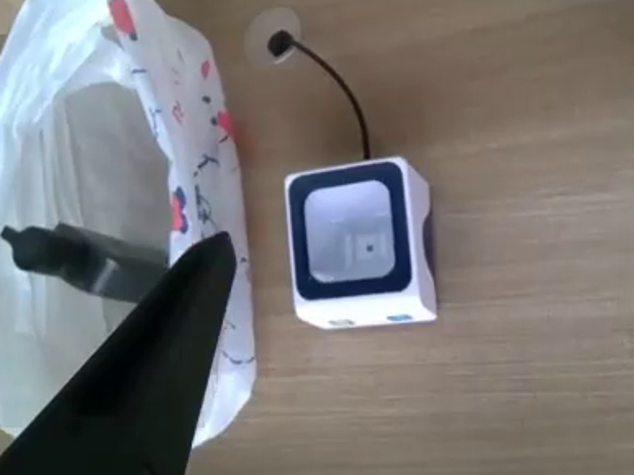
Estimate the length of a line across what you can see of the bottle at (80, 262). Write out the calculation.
Real span ≈ 4.1 cm
Edge pixels: (75, 285), (89, 232)
Apparent span = √((89 − 75)² + (285 − 232)²) = 55 px
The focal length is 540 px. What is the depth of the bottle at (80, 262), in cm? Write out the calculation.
Depth = focal length × real span / apparent span = 540 × 4.1 / 55 = 40.3 cm
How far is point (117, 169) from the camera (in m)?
0.481
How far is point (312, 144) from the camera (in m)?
0.461
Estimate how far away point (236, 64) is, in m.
0.501
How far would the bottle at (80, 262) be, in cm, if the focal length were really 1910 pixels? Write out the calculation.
Depth = focal length × real span / apparent span = 1910 × 4.1 / 55 = 142.4 cm
